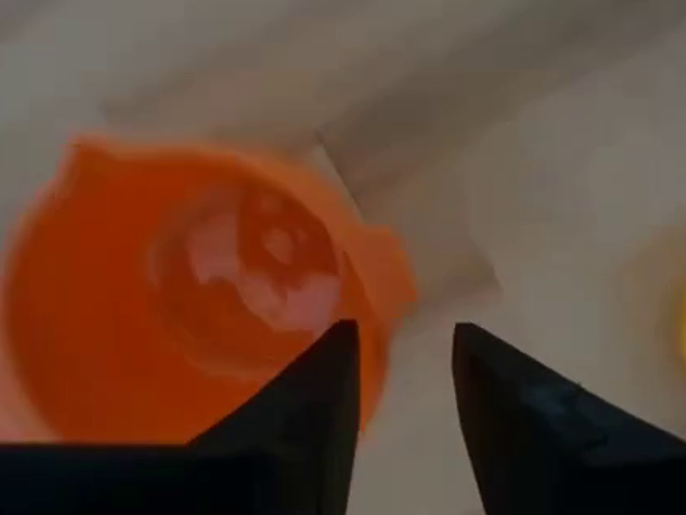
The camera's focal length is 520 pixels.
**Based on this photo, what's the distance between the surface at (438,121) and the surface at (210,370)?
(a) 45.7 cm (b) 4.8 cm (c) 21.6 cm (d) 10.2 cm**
(d)

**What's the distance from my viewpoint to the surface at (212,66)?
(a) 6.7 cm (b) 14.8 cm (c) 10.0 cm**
(b)

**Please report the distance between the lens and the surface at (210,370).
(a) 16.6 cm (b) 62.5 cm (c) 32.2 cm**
(a)

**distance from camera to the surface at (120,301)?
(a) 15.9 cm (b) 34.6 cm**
(a)

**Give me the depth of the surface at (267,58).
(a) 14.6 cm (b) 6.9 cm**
(a)

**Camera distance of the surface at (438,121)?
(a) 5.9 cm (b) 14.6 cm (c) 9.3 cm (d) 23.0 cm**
(b)

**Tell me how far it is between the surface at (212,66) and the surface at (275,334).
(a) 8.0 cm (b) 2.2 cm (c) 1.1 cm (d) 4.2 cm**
(a)

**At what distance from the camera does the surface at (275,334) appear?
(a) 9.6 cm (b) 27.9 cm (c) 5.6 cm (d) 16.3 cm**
(d)

